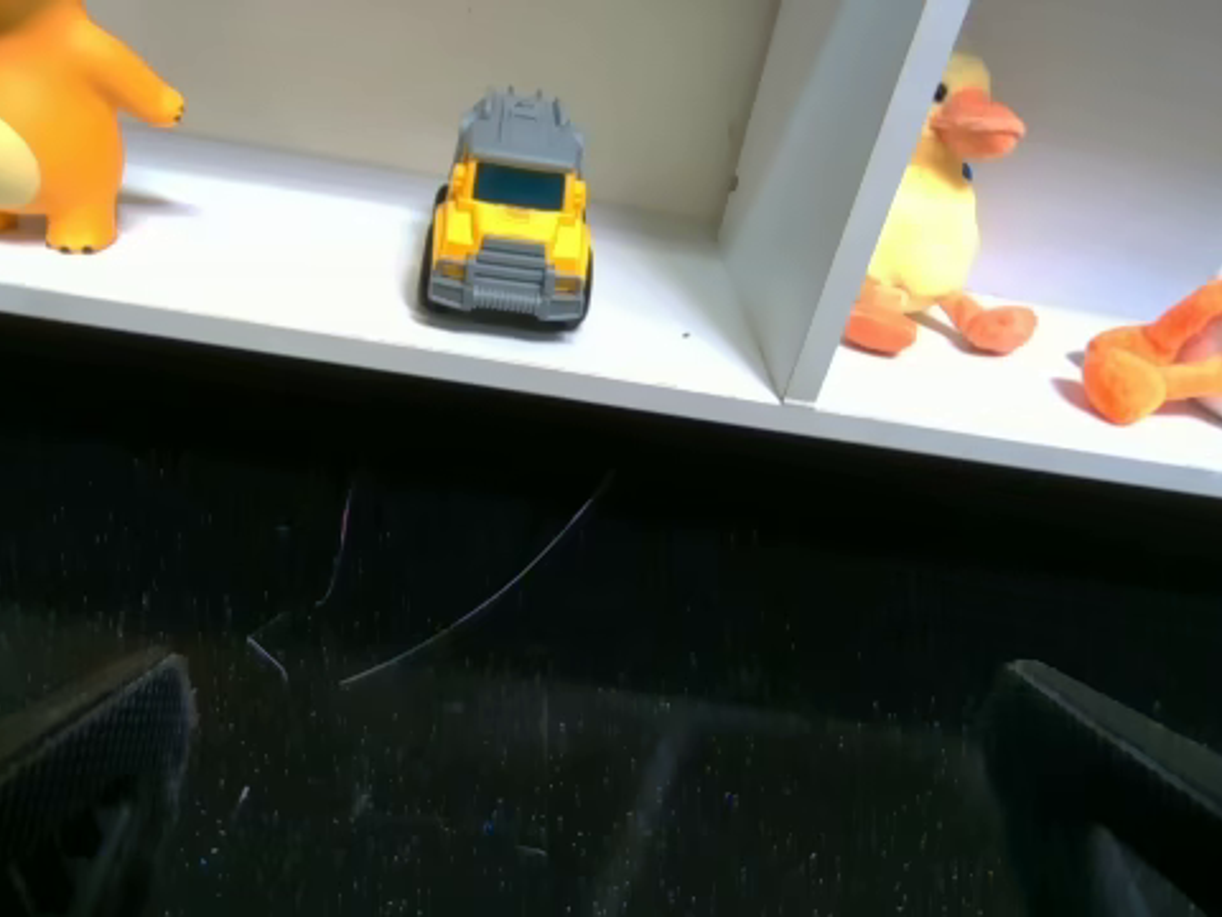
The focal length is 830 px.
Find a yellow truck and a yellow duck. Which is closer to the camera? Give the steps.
Yellow truck: pixel (507, 266), depth ≈ 29.8 cm
Yellow duck: pixel (925, 253), depth ≈ 36.8 cm
Comparison: 29.8 < 36.8
Closer: yellow truck
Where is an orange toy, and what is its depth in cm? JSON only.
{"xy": [26, 77], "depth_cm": 27.8}
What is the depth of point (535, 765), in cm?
26.5
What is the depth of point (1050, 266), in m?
0.44
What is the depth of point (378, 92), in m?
0.44
